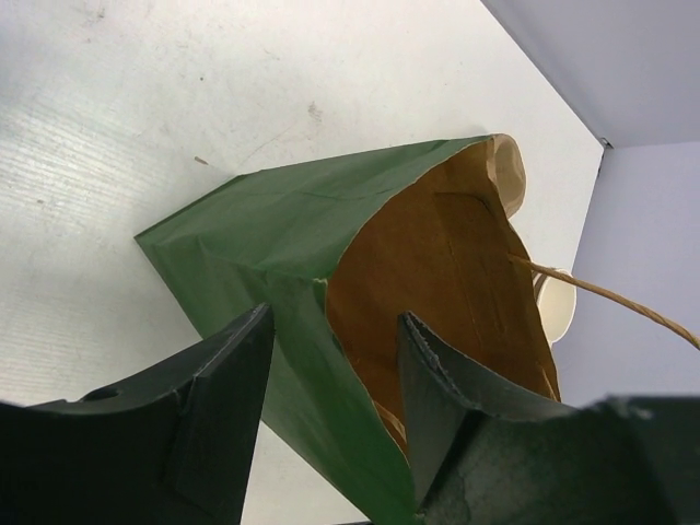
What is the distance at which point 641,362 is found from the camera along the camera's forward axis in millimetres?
739

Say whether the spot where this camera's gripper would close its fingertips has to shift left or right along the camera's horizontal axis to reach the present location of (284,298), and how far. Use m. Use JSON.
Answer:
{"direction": "left", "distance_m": 0.019}

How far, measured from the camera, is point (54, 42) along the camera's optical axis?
11.91 inches

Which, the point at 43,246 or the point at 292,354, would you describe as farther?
the point at 43,246

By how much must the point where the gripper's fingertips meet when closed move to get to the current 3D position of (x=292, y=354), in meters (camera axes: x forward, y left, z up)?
(0.046, 0.020, -0.022)

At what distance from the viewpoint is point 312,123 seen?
0.437m

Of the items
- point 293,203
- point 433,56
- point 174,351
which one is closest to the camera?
point 293,203

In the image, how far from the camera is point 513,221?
67.4 cm

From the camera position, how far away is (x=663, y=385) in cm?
70.7

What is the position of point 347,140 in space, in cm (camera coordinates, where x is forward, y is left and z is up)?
(46.5, 0.1, 13.7)

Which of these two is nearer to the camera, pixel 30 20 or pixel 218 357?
pixel 218 357

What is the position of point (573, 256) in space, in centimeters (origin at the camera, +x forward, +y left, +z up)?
(81.1, -42.9, 2.1)

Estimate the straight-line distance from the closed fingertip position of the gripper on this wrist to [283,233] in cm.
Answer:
5.7

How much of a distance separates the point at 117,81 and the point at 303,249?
269 millimetres

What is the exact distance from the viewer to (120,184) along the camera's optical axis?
13.37 inches

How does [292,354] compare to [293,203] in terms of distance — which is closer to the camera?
[292,354]

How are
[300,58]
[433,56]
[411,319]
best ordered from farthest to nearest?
[433,56] → [300,58] → [411,319]

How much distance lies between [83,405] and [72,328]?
320 mm

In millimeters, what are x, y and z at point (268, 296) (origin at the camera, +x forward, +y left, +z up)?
(181, 33, -12)

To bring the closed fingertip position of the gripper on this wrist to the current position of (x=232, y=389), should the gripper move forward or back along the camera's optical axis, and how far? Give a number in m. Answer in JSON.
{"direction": "back", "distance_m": 0.050}

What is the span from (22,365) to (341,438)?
0.261m

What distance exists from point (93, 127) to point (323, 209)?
0.238 meters

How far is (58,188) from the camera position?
0.315 m

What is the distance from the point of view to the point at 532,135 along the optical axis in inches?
26.64

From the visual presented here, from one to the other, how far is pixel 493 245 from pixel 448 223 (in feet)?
0.099

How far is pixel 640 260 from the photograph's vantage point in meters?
0.785

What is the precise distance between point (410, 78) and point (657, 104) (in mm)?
486
